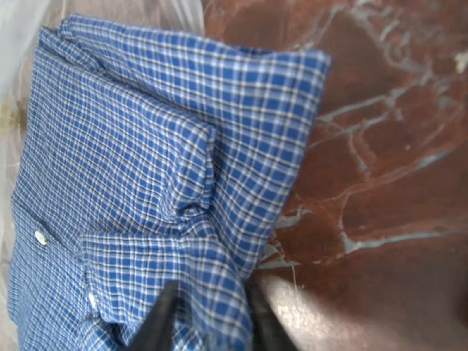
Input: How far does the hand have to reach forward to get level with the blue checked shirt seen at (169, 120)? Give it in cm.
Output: 2.3 cm
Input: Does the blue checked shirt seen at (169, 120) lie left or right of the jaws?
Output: Left
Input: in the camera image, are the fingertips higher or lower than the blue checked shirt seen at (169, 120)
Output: Lower
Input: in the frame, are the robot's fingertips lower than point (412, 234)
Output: Yes
